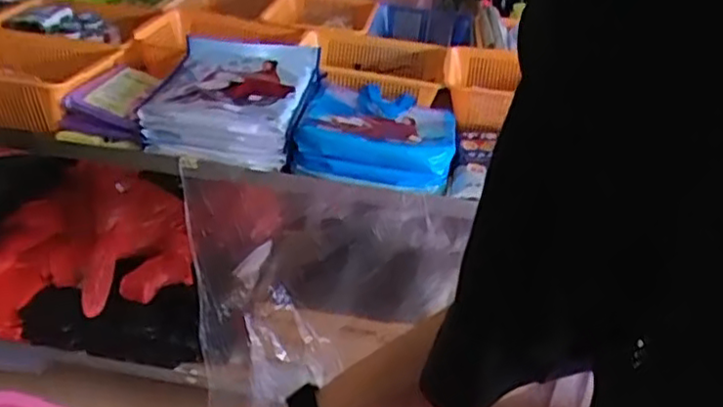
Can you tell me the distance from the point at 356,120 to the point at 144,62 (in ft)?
1.563

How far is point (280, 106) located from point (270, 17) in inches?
18.17

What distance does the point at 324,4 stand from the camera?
1921 millimetres

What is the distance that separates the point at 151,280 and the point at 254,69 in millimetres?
524

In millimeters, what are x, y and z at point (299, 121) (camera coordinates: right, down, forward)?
(-115, -151, 1260)

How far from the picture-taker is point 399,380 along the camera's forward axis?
0.456 metres

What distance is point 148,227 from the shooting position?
1583 millimetres

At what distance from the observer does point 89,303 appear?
1.507 metres

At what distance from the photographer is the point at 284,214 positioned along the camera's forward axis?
5.278 feet

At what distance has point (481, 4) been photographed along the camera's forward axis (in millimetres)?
2449

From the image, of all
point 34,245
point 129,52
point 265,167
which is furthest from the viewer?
point 34,245

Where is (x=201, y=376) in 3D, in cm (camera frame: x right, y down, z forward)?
(-34.5, 37.3, 147.3)

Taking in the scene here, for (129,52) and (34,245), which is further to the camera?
(34,245)

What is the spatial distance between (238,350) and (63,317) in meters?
0.382

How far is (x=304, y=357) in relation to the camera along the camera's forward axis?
1407 mm

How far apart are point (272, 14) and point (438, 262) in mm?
716

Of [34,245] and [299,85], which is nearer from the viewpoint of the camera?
[299,85]

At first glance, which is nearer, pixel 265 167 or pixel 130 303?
pixel 265 167

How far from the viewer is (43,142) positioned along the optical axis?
1289mm

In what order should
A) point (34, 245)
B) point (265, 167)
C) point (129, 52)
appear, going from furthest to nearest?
point (34, 245)
point (129, 52)
point (265, 167)

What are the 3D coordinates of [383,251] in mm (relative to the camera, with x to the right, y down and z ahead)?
(41, 91, 1283)

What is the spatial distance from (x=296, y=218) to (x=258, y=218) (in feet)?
0.523

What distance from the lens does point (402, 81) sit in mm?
1477
